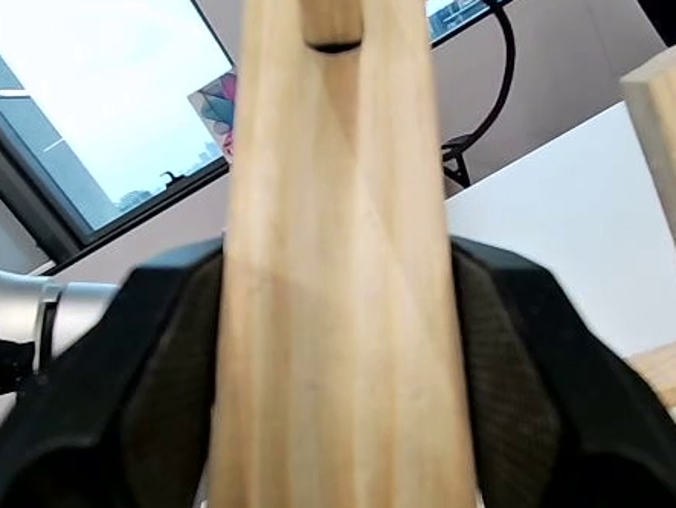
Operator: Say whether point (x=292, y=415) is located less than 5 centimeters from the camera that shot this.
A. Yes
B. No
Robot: B
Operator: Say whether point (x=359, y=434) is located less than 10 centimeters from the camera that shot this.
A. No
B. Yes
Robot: B
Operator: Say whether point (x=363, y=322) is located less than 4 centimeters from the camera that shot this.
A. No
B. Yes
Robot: A
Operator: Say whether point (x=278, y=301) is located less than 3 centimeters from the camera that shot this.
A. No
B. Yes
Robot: A
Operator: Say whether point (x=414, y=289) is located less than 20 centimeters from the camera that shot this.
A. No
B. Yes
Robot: B
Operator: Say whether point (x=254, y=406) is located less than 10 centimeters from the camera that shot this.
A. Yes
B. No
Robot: A
